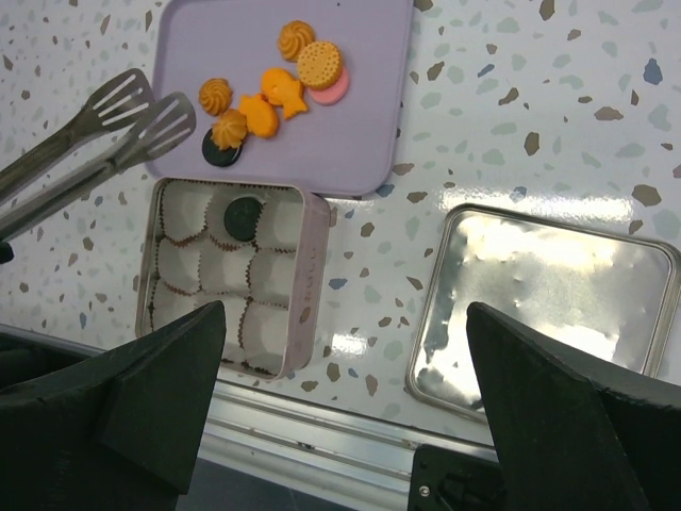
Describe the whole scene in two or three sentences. A speckled terrazzo-style surface holds a lilac tray with a cluster of cookies, a pinkish box divided by paper cups, and an empty silver metal tray. One dark round piece sits in a paper cup in the box. Slotted tongs reach in from the left, and dark gripper fingers show at the bottom.
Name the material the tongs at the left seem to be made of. Metal
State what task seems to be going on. Packing cookies into a box
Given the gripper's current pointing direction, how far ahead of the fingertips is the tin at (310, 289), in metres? 0.158 meters
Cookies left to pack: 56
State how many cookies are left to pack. 56 cookies
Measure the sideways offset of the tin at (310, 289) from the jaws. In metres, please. Left 0.036 meters
